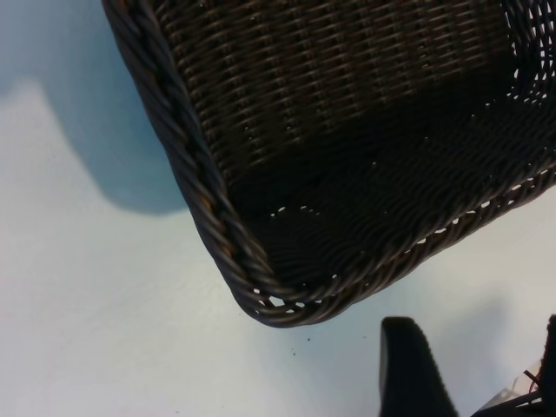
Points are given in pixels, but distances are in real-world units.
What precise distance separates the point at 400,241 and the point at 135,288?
114mm

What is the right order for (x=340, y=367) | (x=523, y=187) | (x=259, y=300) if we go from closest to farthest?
(x=259, y=300) < (x=523, y=187) < (x=340, y=367)

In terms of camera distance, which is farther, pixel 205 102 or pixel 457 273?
pixel 457 273

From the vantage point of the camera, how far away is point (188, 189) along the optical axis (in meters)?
0.128

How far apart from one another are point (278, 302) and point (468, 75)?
0.181 metres

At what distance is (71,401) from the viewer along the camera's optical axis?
0.632 ft

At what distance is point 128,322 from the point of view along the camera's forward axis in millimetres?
197

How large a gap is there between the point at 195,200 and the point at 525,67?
223 mm

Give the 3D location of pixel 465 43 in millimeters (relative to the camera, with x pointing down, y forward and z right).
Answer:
(-85, 250, 100)

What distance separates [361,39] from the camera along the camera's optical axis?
0.720ft

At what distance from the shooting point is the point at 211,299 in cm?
21.4

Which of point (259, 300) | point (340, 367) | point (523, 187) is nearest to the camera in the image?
point (259, 300)

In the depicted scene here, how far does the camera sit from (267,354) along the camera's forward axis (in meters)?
0.236

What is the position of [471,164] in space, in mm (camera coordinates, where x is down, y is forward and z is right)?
(-14, 200, 83)

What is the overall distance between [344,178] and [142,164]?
0.094 metres

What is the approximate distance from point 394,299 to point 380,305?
0.035 ft

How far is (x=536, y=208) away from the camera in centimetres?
32.0

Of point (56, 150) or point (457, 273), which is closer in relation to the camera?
point (56, 150)

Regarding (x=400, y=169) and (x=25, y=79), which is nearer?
(x=25, y=79)

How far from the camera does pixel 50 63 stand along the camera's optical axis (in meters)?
0.164

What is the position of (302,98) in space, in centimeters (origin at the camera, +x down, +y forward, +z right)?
(-4.6, 21.1, 0.9)

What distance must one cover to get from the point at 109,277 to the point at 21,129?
68mm

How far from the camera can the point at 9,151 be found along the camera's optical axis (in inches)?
6.45
